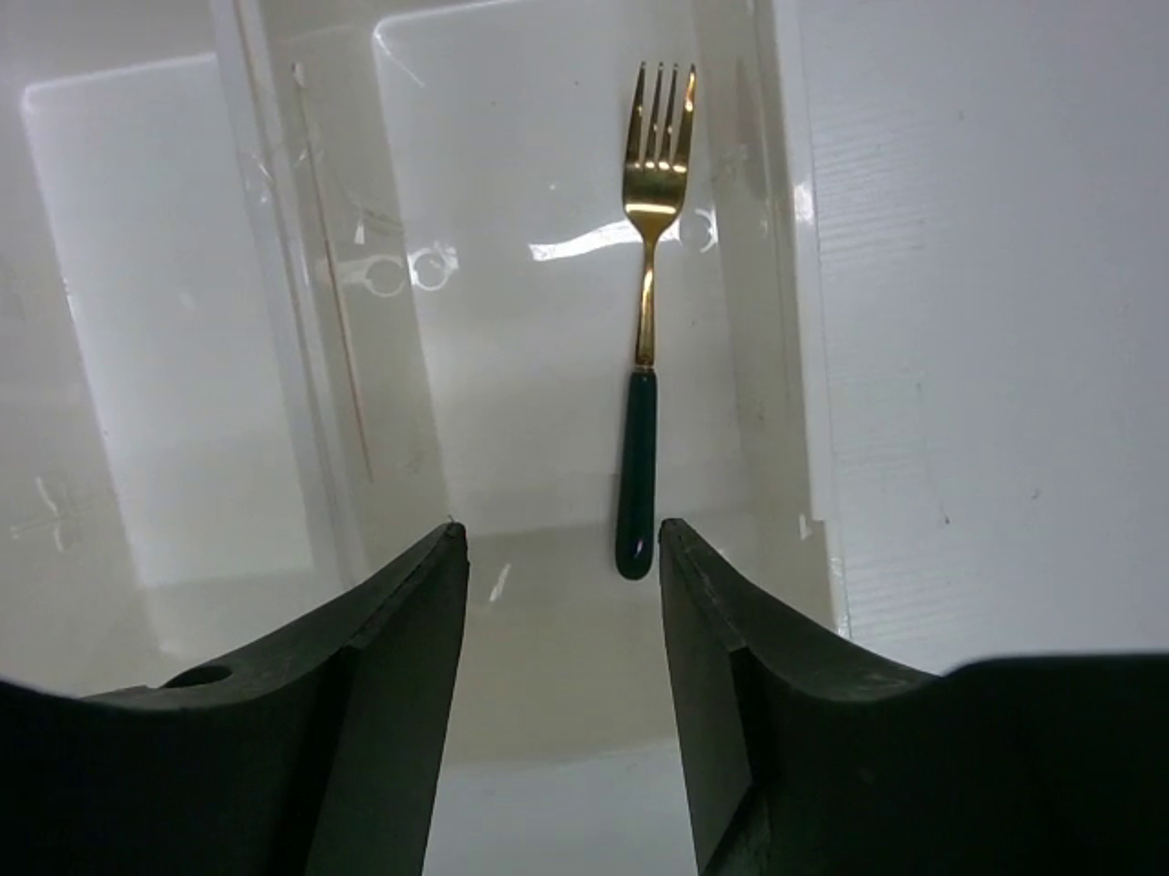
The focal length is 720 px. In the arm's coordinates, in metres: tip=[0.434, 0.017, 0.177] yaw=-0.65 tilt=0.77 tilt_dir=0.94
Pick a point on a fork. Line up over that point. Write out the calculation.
Fork: pixel (654, 172)
Where the gripper would land: (582, 453)
Error right in the image ~ 0.029 m
Error up in the image ~ 0.106 m
Image right, in the arm's axes = (cos(yaw), sin(yaw)) = (cos(-0.65), sin(-0.65)) = (0.796, -0.605)
Image up, in the arm's axes = (-sin(yaw), cos(yaw)) = (0.605, 0.796)
Move = error right * image right + error up * image up = 0.029 * (0.796, -0.605) + 0.106 * (0.605, 0.796) = (0.087, 0.067) m
Goal = tip + move = (0.434, 0.017) + (0.087, 0.067) = (0.521, 0.084) m
Distance to move = sqrt(0.087**2 + 0.067**2) = 0.110 m
Already lined up (within 0.02 m)? 0.110 >= 0.02, so no
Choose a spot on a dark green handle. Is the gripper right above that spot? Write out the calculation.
Dark green handle: pixel (640, 457)
Where the gripper would land: (582, 453)
Error right in the image ~ 0.023 m
Error up in the image ~ -0.002 m
Image right, in the arm's axes = (cos(yaw), sin(yaw)) = (cos(-0.65), sin(-0.65)) = (0.796, -0.605)
Image up, in the arm's axes = (-sin(yaw), cos(yaw)) = (0.605, 0.796)
Move = error right * image right + error up * image up = 0.023 * (0.796, -0.605) + (-0.002) * (0.605, 0.796) = (0.017, -0.016) m
Goal = tip + move = (0.434, 0.017) + (0.017, -0.016) = (0.451, 0.001) m
Distance to move = sqrt(0.017**2 + (-0.016)**2) = 0.023 m
Lined up (within 0.02 m)? 0.023 >= 0.02, so no
